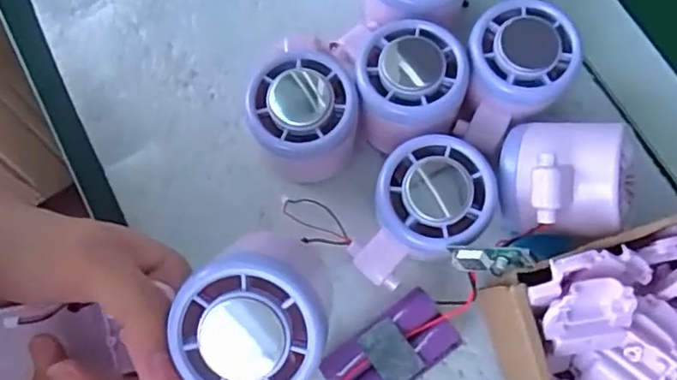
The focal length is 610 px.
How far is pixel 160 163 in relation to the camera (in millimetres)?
343

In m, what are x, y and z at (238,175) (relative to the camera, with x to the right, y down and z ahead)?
(-0.056, -0.008, 0.343)

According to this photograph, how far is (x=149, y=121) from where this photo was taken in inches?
13.91

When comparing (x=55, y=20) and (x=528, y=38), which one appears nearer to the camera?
(x=528, y=38)

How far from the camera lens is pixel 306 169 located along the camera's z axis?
33.8 cm

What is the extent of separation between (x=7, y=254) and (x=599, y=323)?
0.785 feet

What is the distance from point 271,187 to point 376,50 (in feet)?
0.309

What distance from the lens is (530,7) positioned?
12.20 inches

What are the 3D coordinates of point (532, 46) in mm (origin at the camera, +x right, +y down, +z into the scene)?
(99, -73, 312)

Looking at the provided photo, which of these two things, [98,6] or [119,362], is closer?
[119,362]

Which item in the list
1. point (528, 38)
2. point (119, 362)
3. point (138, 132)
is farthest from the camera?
point (138, 132)

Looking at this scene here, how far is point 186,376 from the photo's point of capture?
216 mm

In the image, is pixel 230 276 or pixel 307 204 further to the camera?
pixel 307 204

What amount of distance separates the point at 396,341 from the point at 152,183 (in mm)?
159

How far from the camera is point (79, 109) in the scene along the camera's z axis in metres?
0.361

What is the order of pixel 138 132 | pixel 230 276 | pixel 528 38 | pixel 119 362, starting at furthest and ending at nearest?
1. pixel 138 132
2. pixel 528 38
3. pixel 119 362
4. pixel 230 276

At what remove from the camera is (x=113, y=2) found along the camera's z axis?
14.76 inches

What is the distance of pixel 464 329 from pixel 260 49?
19.5 cm

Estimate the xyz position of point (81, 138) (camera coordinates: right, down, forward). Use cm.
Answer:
(-15.1, -3.0, 35.9)

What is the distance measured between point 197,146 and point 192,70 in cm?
5.0

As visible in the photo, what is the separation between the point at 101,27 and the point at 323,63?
15.7cm

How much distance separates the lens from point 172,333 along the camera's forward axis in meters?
0.216

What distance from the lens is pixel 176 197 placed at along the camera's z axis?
33.8cm
